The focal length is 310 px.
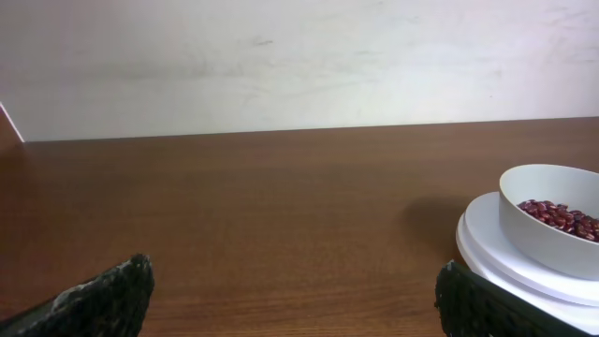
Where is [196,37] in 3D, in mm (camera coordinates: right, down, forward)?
(-190, -241, 553)

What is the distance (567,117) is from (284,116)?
1.965ft

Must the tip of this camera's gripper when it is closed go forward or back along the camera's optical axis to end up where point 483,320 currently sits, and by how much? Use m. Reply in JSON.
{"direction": "back", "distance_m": 0.021}

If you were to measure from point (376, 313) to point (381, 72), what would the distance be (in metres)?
0.462

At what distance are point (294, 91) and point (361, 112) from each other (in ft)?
0.480

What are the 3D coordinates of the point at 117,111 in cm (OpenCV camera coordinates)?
(-37.2, -11.8, 61.5)

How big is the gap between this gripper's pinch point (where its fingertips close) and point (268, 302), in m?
0.208

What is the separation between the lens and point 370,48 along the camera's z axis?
570mm

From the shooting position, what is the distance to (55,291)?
302mm

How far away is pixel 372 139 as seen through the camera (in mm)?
581

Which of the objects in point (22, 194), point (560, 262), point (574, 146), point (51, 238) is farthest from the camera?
point (574, 146)

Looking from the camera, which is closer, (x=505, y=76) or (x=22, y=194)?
(x=22, y=194)

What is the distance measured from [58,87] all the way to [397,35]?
2.162 ft

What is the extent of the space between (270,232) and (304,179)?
0.124m

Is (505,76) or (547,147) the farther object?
(505,76)

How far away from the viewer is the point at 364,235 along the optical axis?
35.3 cm

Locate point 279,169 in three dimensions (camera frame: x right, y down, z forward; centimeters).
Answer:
(-3.3, 0.0, 49.1)

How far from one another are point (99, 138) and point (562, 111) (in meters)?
0.984

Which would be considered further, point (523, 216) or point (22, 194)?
point (22, 194)

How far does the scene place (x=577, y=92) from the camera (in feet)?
2.019

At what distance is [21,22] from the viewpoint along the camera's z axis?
0.533 metres

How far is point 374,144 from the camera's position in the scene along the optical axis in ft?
1.837

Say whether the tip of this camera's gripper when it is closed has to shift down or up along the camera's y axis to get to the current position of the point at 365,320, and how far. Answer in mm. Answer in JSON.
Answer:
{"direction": "down", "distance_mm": 97}

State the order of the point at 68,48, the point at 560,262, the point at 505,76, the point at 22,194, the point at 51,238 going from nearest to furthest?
the point at 560,262 < the point at 51,238 < the point at 22,194 < the point at 68,48 < the point at 505,76

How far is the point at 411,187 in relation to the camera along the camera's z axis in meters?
0.431

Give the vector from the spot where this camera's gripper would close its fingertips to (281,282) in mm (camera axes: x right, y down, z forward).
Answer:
(-18, 78, 206)

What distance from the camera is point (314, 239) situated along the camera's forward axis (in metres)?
0.352
